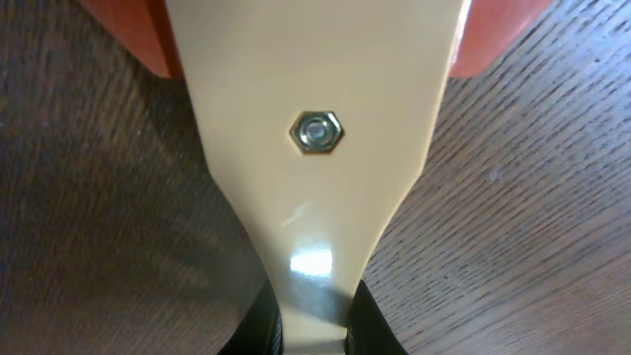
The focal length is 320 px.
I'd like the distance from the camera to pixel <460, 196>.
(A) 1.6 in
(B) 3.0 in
B

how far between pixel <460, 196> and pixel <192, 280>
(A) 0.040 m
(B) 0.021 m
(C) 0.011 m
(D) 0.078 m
D

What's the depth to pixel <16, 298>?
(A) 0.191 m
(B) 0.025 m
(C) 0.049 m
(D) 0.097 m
D

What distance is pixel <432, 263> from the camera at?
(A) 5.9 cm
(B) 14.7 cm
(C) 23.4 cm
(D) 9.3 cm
D

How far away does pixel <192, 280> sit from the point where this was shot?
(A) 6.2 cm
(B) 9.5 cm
B

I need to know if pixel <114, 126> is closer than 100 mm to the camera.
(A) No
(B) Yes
B

